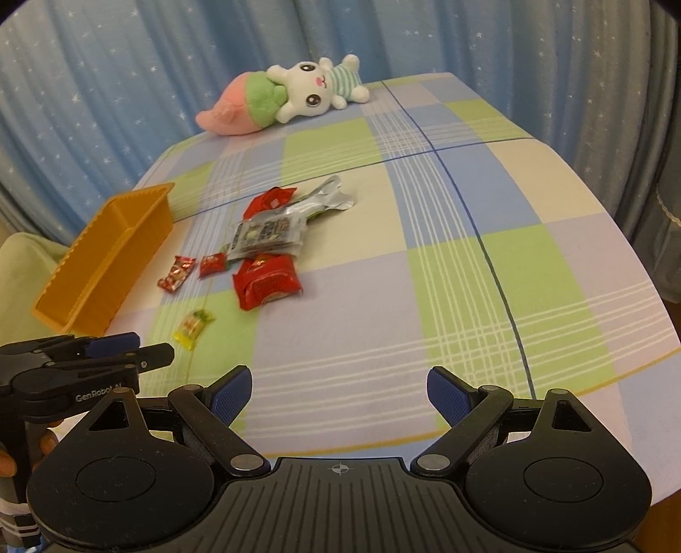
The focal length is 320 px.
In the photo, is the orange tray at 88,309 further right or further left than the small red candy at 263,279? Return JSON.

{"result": "left"}

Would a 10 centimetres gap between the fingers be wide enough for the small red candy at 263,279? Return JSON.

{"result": true}

